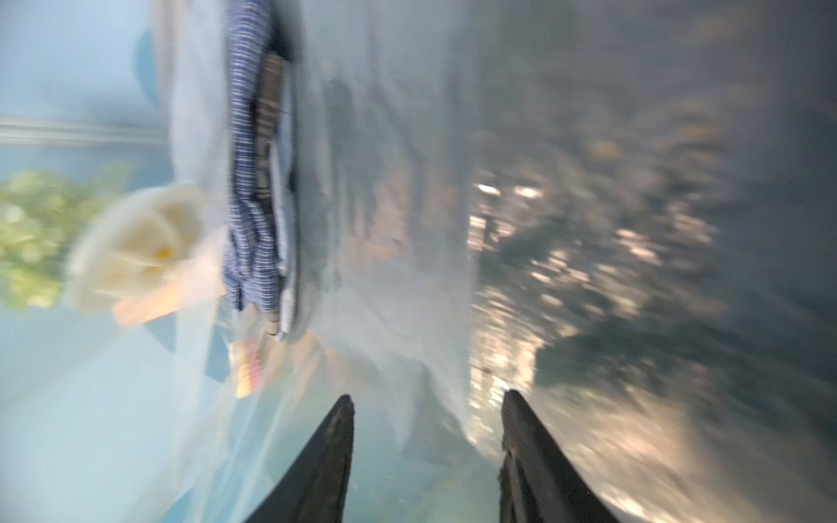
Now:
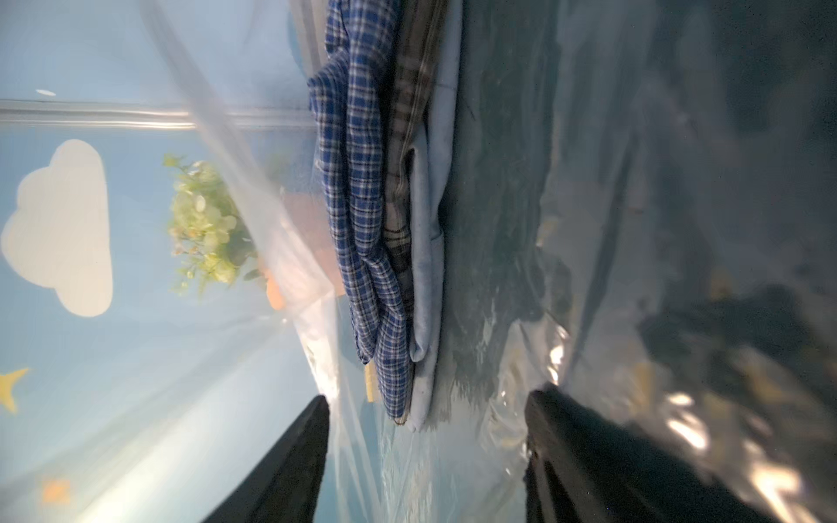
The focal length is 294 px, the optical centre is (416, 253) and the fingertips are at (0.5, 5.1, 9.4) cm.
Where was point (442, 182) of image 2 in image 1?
[288, 162]
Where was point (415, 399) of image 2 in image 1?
[284, 306]
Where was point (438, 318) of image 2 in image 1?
[295, 245]
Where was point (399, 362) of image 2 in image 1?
[271, 271]
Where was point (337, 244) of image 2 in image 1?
[229, 192]
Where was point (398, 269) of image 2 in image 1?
[266, 212]
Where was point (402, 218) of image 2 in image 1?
[266, 181]
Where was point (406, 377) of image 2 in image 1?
[276, 284]
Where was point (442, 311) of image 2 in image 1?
[297, 241]
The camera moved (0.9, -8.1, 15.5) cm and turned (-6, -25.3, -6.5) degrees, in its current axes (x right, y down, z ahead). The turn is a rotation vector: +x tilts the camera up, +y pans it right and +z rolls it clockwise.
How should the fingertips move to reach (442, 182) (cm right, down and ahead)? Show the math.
In image 1: (288, 162)
Lens distortion: small, but non-square pixels can throw off triangulation
Estimated depth ≈ 14.4 cm
Right of the camera ≈ 1.3 cm
Down from the camera ≈ -3.3 cm
From the fingertips = (right, down, depth) - fingertips = (1.3, -3.3, 14.4) - (0.5, 5.1, 9.4) = (0.8, -8.4, 5.0) cm
If I closed now, would that point be between the fingertips? no
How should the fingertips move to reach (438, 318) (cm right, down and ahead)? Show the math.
In image 1: (295, 245)
Lens distortion: small
Corrected for the turn = (295, 245) rotated by (6, 25.3, 6.5) degrees = (434, 210)
Disparity in y = 210 - 318 = -108 px
Pixels from centre = 210 - 253 = -43 px
Depth = (focal length × move down - pixels from centre × move ahead) / disparity = (294 × (-8.1) - (-43) × 15.5) / (-108) = (-2381.4 - (-666.5)) / (-108) = -1714.9 / (-108) = 15.9 cm
Right of the camera ≈ 1.2 cm
Down from the camera ≈ 3.3 cm
From the fingertips = (right, down, depth) - fingertips = (1.2, 3.3, 15.9) - (0.5, 5.1, 9.4) = (0.7, -1.8, 6.5) cm
If I closed now, would that point be between the fingertips? no
